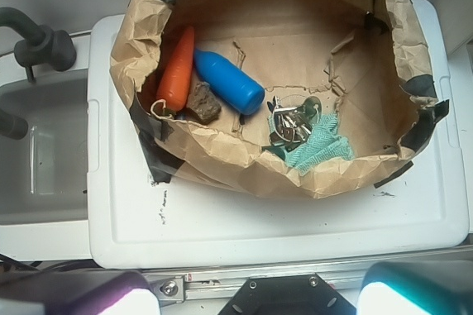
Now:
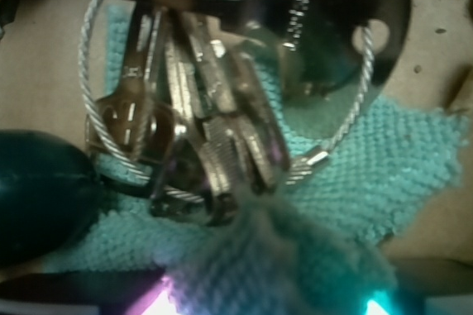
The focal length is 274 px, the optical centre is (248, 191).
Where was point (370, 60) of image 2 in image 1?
[317, 109]
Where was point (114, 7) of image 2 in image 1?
[268, 116]
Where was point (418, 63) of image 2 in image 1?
[326, 105]
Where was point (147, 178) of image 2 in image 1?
[289, 140]
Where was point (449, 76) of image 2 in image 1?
[334, 105]
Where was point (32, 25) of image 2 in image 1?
[251, 123]
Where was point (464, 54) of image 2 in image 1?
[335, 99]
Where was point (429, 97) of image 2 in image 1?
[331, 110]
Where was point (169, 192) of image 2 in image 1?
[293, 141]
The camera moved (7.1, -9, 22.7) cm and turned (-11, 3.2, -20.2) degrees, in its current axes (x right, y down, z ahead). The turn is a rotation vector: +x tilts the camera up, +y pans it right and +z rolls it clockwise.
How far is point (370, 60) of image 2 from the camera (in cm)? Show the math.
In image 1: (317, 109)
Lens distortion: small
Without the rotation = (317, 109) rotated by (11, -3.2, 20.2) degrees = (340, 79)
Disparity in x = 340 - 370 = -30 px
Pixels from centre = 340 - 248 = 92 px
Depth = (focal length * move right - pixels from centre * move ahead) / disparity = (274 * 7.1 - 92 * 22.7) / (-30) = (1945.4 - 2088.4) / (-30) = -143 / (-30) = 4.8 cm
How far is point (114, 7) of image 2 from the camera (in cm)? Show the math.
In image 1: (268, 116)
Lens distortion: too large to triangulate
Depth ~ 5.4 cm
